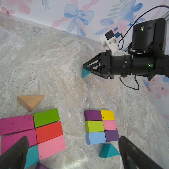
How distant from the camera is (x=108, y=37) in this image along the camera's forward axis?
309mm

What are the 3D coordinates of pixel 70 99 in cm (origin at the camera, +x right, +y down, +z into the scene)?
(-4.6, 4.4, 29.3)

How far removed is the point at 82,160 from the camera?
238 mm

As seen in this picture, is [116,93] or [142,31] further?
[116,93]

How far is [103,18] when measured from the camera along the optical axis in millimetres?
477

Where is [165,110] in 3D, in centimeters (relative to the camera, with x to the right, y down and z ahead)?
(48.6, 14.6, 62.8)

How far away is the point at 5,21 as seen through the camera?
277 millimetres

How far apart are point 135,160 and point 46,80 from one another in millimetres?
258

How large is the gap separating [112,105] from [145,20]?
519 millimetres

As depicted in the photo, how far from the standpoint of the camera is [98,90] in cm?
38.6

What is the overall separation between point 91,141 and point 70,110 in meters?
0.097

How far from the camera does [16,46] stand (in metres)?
0.263

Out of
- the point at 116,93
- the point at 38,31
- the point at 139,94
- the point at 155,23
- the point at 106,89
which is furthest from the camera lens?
the point at 139,94

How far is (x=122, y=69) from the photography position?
11.64 inches

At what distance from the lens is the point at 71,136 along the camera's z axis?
0.814 ft

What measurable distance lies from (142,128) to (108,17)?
1.665 ft

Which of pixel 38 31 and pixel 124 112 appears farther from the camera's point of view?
pixel 124 112
